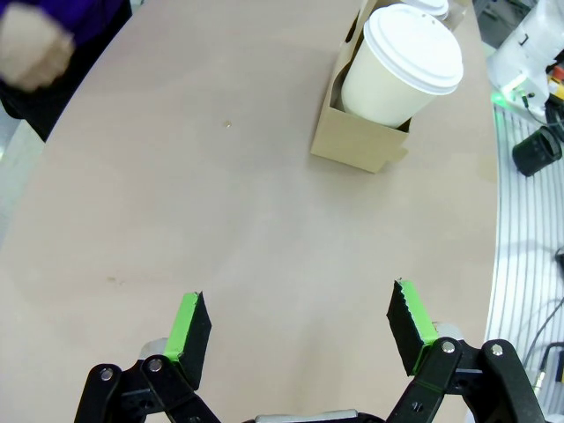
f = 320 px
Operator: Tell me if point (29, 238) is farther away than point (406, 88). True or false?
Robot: true
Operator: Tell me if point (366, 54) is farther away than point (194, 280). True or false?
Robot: false
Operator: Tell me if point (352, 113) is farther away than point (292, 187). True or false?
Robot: false
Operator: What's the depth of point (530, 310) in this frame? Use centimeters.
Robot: 47.7 cm
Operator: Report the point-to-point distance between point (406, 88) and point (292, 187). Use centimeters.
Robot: 17.0 cm
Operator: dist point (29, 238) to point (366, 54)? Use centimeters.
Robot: 41.4 cm
